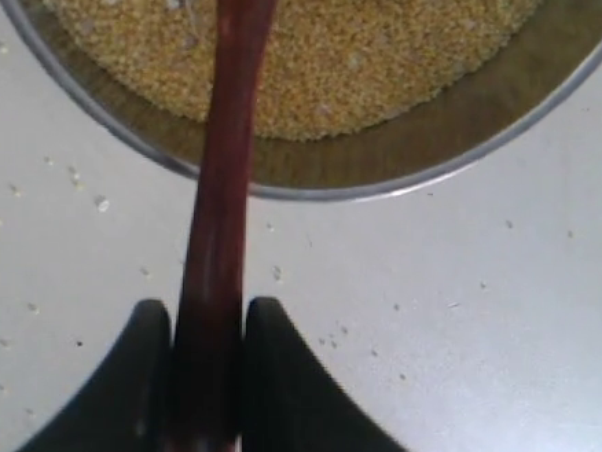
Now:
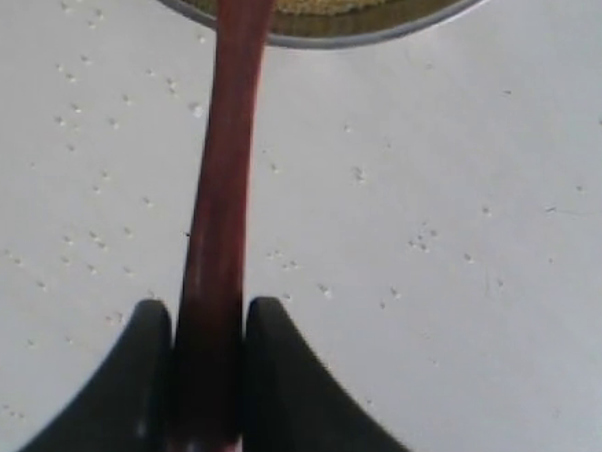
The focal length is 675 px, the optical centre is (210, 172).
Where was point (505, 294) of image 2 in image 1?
[404, 386]
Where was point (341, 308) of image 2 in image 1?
hidden
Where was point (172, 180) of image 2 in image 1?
[66, 283]
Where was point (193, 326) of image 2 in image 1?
on the gripper
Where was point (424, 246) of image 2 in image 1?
[334, 344]
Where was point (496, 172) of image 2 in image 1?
[410, 271]
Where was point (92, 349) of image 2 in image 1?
out of view
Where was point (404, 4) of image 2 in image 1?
[386, 140]
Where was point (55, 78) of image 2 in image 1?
out of view
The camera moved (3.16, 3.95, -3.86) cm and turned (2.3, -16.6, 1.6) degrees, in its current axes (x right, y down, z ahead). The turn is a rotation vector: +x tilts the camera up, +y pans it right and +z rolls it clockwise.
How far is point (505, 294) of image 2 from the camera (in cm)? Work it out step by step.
In image 1: (404, 386)
Lens distortion: small
With the camera's turn undone = (404, 386) rotated by (-2.3, 16.6, -1.6) degrees = (655, 440)
Disparity in x = 655 - 505 = 150 px
Pixels from centre = 655 - 210 = 445 px
Depth = (focal length * move right - pixels from centre * move ahead) / disparity = (675 * 3.16 - 445 * (-3.86)) / 150 = (2133 - (-1717.7)) / 150 = 3850.7 / 150 = 25.7 cm
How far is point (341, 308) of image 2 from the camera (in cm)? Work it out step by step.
In image 1: hidden, so can't triangulate
Depth: about 26.1 cm
